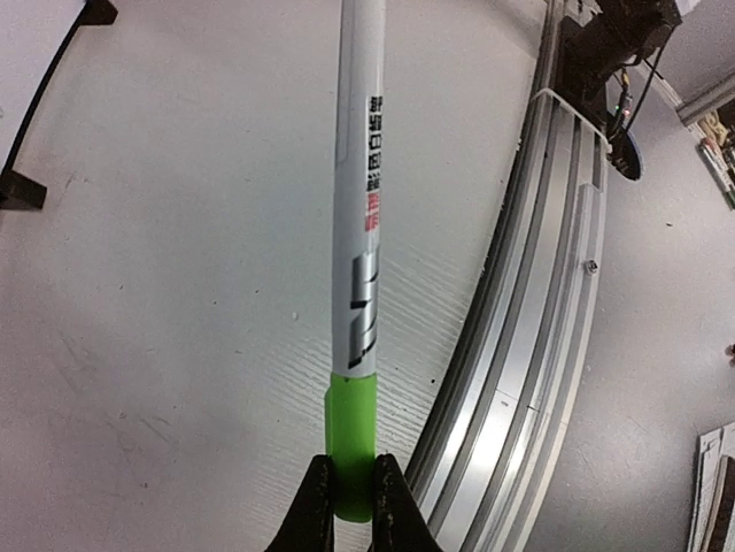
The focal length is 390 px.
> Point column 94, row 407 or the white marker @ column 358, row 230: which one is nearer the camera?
Pretty sure it's the white marker @ column 358, row 230.
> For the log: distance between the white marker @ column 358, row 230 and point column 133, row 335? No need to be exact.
15 centimetres or so.
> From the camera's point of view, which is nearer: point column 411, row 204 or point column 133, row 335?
Looks like point column 133, row 335.
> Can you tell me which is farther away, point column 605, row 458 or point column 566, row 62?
Point column 566, row 62 is more distant.
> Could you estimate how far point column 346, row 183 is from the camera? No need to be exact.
Depth: 8 centimetres.
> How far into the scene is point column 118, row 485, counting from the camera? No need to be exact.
About 15 centimetres from the camera.
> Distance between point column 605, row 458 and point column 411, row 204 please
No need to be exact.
24 centimetres
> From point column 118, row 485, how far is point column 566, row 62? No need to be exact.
That's roughly 53 centimetres.
